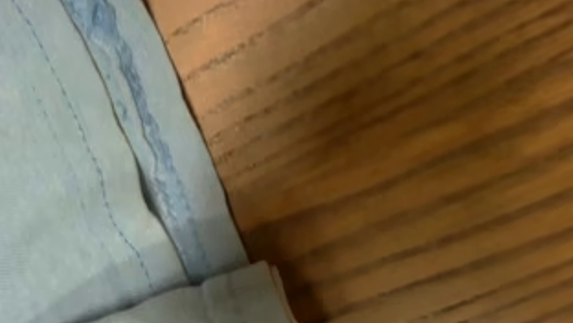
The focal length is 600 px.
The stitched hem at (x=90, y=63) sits 5.2 inches from the camera.
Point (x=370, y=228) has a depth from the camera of 5.4 inches.
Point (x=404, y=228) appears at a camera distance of 5.4 inches.
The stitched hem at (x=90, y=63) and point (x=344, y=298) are 3.1 inches apart.
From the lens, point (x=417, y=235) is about 5.4 inches away.
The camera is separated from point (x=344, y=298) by 5.6 inches.
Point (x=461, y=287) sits 5.5 inches from the camera.
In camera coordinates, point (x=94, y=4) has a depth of 5.1 inches.
